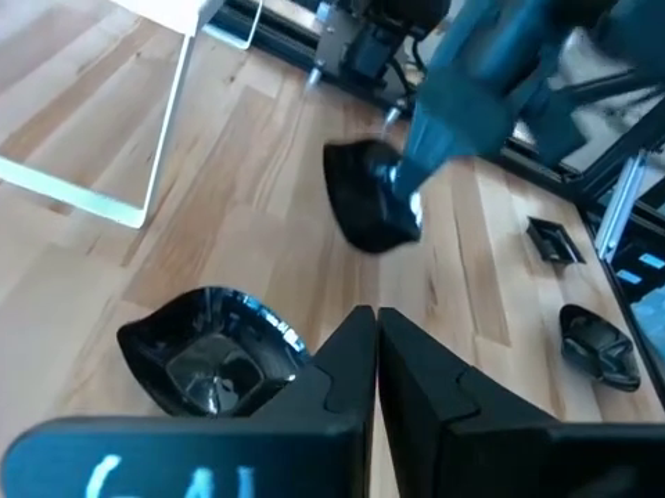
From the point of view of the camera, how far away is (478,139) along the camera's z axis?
0.853ft

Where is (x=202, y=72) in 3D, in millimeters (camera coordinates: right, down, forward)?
(-130, -178, 455)

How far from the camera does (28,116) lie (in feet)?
1.07

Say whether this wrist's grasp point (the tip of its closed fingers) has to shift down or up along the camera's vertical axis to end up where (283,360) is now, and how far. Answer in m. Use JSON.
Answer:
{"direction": "down", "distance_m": 0.044}

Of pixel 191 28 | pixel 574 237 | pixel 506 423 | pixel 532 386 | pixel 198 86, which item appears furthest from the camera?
pixel 574 237

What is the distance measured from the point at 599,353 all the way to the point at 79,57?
538 mm

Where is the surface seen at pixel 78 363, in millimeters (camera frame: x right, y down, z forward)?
(-133, 60, 236)

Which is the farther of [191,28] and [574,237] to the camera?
[574,237]

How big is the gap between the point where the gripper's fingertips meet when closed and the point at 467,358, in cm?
27.5

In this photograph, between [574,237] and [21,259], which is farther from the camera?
[574,237]

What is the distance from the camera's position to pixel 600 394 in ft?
1.31

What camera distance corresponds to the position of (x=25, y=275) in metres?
0.25

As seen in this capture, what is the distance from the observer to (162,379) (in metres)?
0.23

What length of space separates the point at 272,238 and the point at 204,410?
150mm

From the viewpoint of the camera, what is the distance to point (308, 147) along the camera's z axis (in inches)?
17.69

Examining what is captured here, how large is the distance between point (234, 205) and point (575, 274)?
403 mm

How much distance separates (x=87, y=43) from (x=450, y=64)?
0.33 m

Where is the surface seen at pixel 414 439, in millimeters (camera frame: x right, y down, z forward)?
(14, 31, 73)

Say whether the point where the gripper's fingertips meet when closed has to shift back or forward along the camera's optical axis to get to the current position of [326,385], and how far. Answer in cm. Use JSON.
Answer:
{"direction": "back", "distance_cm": 4.4}

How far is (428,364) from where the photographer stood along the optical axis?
0.07m

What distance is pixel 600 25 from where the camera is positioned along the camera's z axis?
0.24 meters

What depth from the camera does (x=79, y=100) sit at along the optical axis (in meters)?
0.36

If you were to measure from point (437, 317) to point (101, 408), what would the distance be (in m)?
0.25

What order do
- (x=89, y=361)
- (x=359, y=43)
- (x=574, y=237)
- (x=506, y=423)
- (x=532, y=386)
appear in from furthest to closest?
(x=574, y=237)
(x=359, y=43)
(x=532, y=386)
(x=89, y=361)
(x=506, y=423)

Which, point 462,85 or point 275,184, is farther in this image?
point 275,184

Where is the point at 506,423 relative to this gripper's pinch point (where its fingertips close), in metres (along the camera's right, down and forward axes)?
(0.009, 0.002, -0.054)

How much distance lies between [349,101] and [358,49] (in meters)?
0.06
